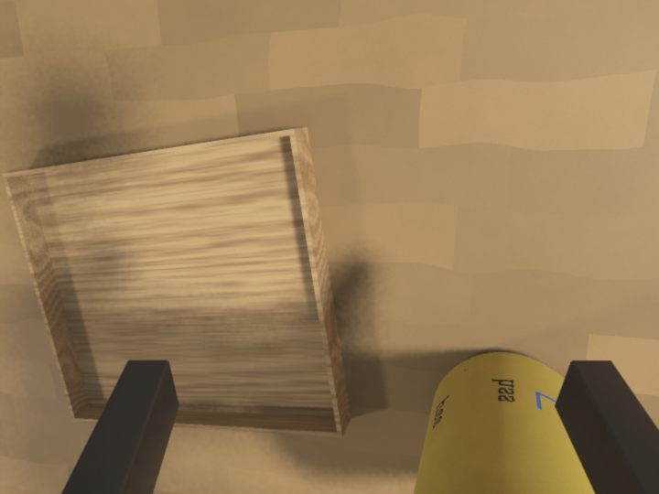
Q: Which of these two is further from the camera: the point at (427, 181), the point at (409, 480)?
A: The point at (409, 480)
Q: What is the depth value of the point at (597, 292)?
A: 21.4 centimetres
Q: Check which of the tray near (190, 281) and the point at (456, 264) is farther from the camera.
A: The tray near (190, 281)
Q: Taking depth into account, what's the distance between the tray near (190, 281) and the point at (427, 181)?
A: 13.4 centimetres
